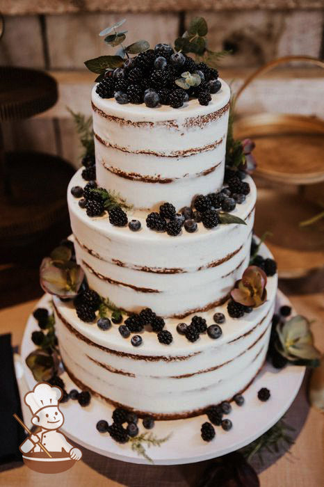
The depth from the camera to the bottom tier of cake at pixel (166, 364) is 0.906m.
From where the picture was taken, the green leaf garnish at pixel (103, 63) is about 0.890m away.
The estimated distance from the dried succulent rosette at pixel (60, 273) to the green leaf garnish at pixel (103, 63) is 0.261m.
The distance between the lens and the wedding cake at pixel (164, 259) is 0.873m.
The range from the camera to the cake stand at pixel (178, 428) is 0.951m.
